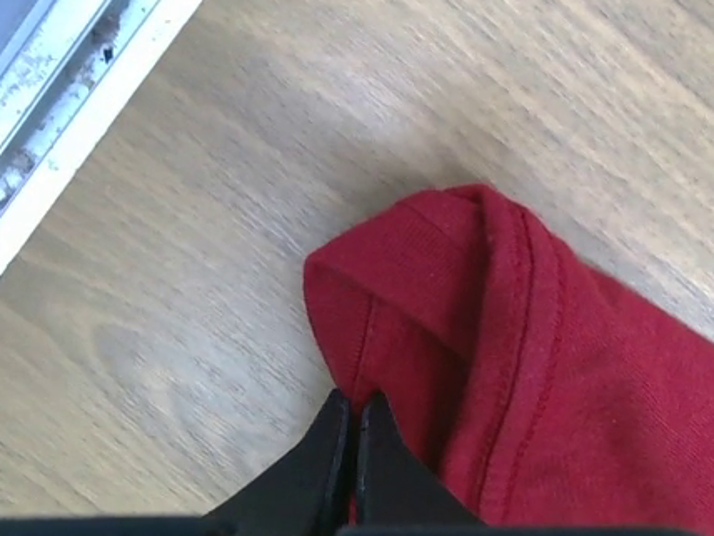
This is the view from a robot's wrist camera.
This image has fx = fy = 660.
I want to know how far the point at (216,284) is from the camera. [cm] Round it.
15 centimetres.
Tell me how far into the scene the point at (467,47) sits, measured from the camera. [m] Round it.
0.14 metres.
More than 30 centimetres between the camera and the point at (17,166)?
No.
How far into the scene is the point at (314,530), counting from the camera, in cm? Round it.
7 centimetres.
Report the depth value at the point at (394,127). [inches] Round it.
6 inches.
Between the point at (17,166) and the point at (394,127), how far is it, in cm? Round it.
9 centimetres.
